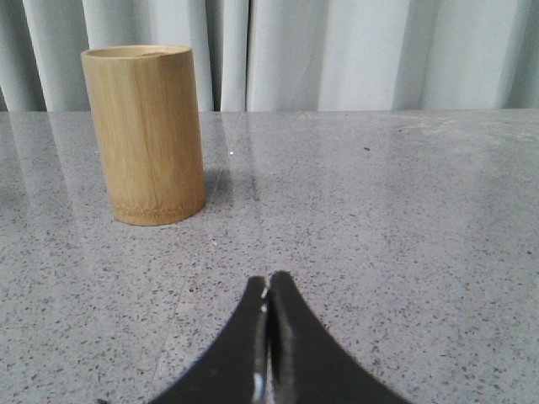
Query: For this image, determine the depth of the bamboo holder.
Result: 285 mm
Query: Give your best guess for how wide the bamboo holder is.
Result: 75 mm
Query: real length of the bamboo holder?
Result: 151 mm
